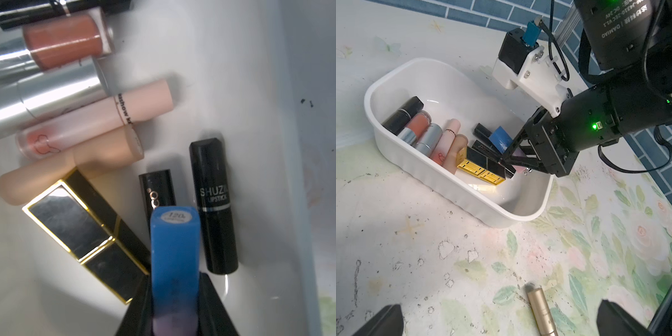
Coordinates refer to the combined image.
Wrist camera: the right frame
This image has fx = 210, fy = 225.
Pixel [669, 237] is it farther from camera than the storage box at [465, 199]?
yep

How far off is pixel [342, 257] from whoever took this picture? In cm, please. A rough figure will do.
I'd say 20 cm.

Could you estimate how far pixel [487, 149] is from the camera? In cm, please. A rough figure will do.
I'd say 33 cm.

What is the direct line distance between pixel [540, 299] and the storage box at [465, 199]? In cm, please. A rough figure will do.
Somewhere around 15 cm.

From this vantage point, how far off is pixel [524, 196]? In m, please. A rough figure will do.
Approximately 0.33 m.

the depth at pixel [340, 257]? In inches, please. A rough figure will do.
It's roughly 8 in from the lens.

